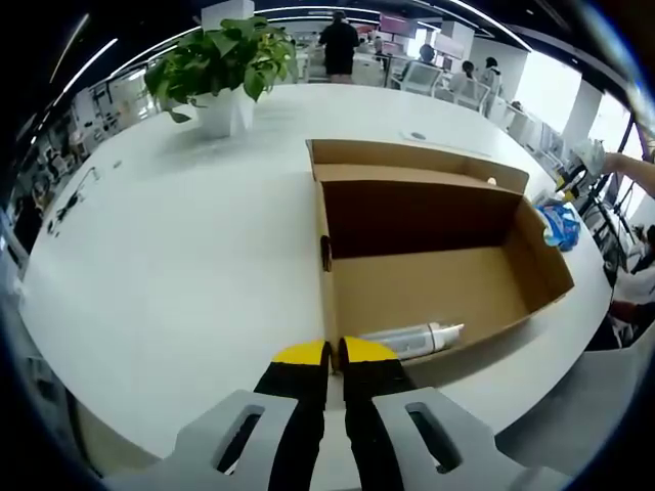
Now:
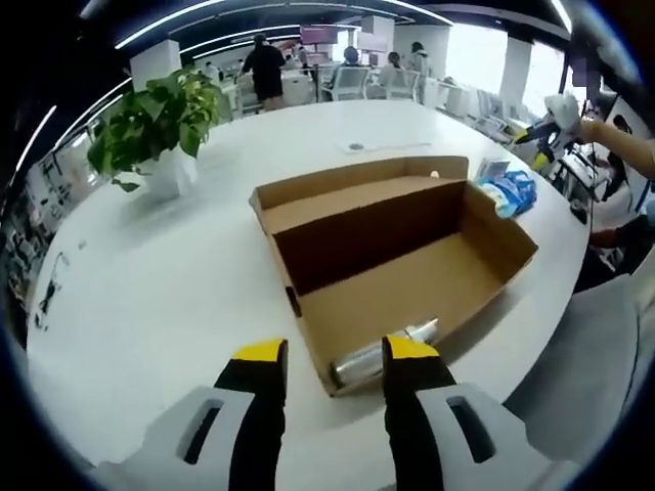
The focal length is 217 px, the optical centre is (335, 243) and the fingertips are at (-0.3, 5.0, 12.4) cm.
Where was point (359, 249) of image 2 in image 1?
[404, 228]
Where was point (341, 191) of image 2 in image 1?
[396, 168]
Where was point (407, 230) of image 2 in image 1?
[455, 226]
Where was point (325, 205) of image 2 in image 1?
[380, 173]
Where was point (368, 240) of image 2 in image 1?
[416, 222]
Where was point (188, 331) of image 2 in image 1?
[204, 267]
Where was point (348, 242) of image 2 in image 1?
[396, 217]
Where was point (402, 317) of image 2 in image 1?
[429, 311]
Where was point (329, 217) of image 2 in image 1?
[383, 181]
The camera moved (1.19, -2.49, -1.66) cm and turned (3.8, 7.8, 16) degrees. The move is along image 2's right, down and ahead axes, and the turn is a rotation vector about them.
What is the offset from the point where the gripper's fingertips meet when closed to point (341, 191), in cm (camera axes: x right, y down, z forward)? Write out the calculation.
In image 1: (396, 168)
Lens distortion: too large to triangulate
Depth by eye ~ 35.4 cm
Right of the camera = (x - centre x) * depth / focal length = (341 - 335) * 35.4 / 217 = 1.0 cm
Down from the camera = (y - centre y) * depth / focal length = (191 - 243) * 35.4 / 217 = -8.5 cm
Offset = (right, down, depth) - fingertips = (1.0, -8.5, 35.4) - (-0.3, 5.0, 12.4) = (1.3, -13.5, 23.0) cm
Between the fingers? no
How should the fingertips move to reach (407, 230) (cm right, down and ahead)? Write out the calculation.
In image 1: (455, 226)
Lens distortion: too large to triangulate
Depth by eye ~ 28.8 cm
Right of the camera ~ 10.0 cm
Down from the camera ~ -1.8 cm
Offset = (right, down, depth) - fingertips = (10.0, -1.8, 28.8) - (-0.3, 5.0, 12.4) = (10.3, -6.8, 16.4) cm
Between the fingers? no
